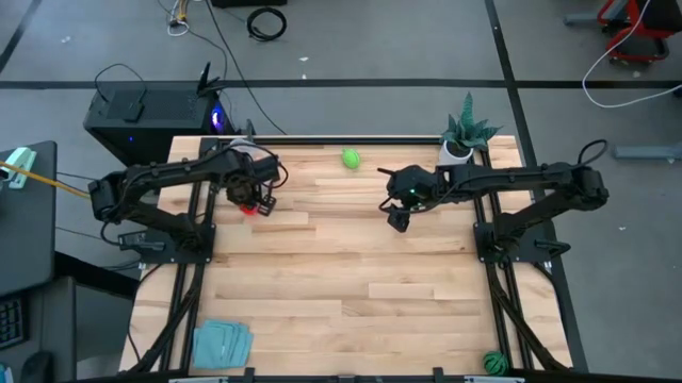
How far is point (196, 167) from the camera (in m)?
0.724
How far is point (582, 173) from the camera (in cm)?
69.7
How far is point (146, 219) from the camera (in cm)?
78.1
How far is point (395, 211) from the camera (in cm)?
83.4
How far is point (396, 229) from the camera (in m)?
0.841
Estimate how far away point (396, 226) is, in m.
0.827
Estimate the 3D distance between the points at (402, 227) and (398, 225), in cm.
1.3
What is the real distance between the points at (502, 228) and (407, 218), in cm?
26.7
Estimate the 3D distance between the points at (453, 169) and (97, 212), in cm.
73.4
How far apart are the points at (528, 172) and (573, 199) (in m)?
0.103
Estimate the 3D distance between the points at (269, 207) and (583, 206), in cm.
72.0
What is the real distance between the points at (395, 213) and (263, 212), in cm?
34.7
